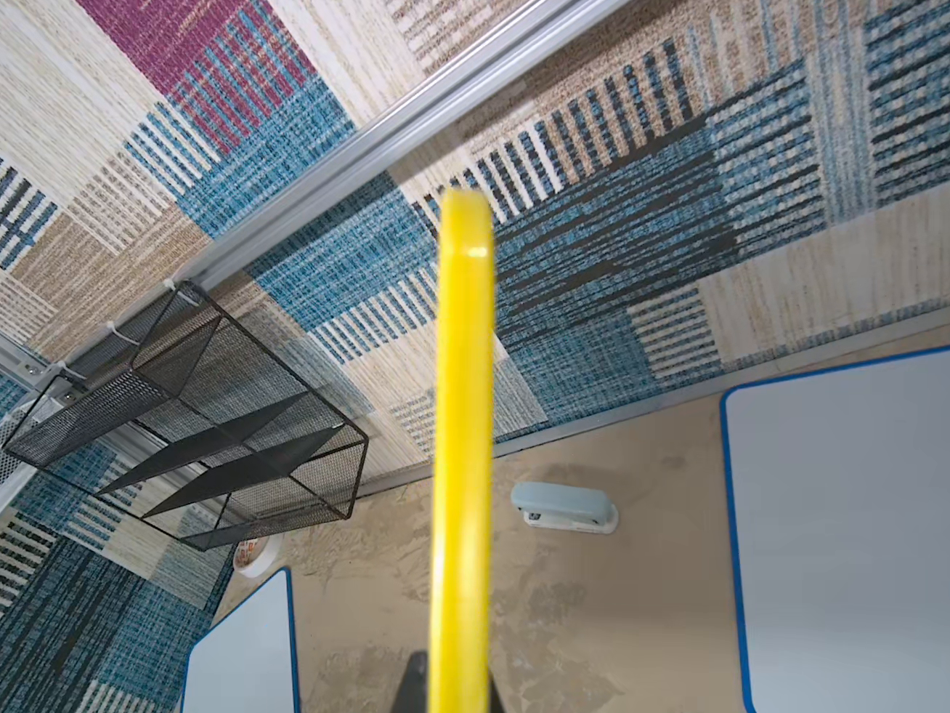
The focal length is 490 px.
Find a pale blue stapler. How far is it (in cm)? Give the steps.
Location: (563, 507)
Edge pixels: (511, 501), (617, 513)
Apparent span = √((617 − 511)² + (513 − 501)²) = 107 px
True span ≈ 10.7 cm
Depth = focal length × true span / apparent span = 490 × 10.7 / 107 = 49.0 cm
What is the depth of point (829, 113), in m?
0.38
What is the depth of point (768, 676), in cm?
35.5
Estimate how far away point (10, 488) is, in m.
0.64
